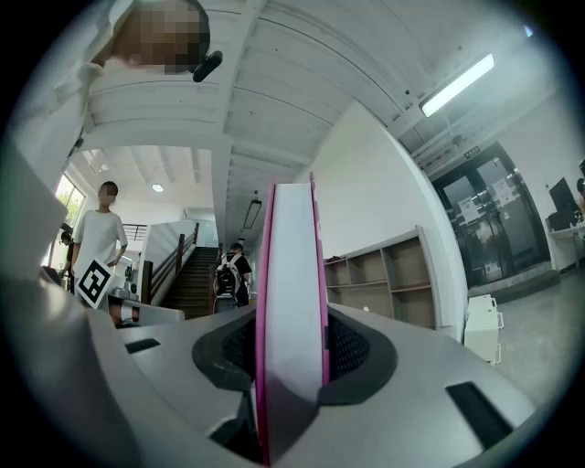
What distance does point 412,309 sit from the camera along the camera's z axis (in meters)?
0.652

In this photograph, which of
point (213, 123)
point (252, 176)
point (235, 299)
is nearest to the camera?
point (213, 123)

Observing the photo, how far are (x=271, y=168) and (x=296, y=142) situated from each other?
2.085ft

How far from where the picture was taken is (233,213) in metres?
3.284

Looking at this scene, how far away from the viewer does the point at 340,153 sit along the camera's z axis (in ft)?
4.455

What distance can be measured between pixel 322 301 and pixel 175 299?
4.620 metres

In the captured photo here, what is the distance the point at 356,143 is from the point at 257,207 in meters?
1.915

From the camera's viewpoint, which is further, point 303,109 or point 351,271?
point 303,109

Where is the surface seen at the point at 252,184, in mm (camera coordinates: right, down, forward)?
(-783, -928, 2433)

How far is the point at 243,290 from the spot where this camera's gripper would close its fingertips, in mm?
1965

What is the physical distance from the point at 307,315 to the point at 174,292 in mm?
4789

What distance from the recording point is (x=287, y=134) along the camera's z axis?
159.6cm

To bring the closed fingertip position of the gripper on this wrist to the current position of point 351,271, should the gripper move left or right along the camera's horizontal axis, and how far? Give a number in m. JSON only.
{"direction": "right", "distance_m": 0.457}

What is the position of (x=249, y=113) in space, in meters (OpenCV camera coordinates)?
(-0.518, -1.392, 1.259)

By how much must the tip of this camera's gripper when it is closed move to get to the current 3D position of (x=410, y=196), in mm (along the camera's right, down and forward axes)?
(775, -297, 633)

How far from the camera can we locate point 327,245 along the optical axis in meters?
1.492

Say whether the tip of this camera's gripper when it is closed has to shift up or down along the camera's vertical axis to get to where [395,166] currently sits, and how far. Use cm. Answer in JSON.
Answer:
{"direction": "up", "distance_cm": 55.0}

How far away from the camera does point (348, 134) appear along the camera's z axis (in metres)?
1.241

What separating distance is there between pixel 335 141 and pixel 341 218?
0.968 metres

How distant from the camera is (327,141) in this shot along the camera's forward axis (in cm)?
156.3

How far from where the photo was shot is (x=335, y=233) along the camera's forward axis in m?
1.394

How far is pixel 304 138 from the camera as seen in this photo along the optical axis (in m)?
1.665

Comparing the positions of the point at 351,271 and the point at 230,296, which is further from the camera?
the point at 230,296

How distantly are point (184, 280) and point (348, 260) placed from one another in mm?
4869

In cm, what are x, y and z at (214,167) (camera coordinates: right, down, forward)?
(-116.0, -95.6, 171.9)

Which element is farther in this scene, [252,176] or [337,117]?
[252,176]

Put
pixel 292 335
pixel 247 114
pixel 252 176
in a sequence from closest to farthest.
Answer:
pixel 292 335
pixel 247 114
pixel 252 176
